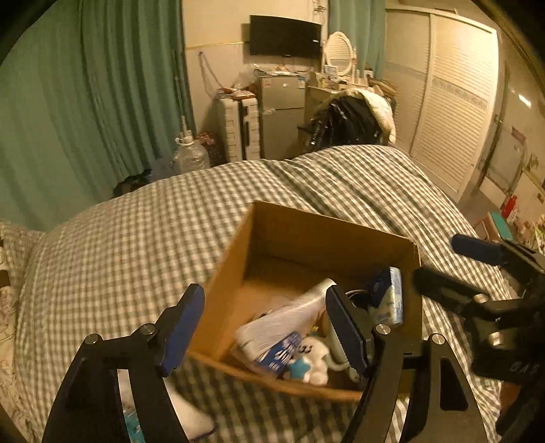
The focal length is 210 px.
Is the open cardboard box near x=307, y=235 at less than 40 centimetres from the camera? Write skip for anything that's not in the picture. Yes
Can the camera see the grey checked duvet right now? Yes
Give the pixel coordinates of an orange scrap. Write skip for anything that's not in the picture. skip
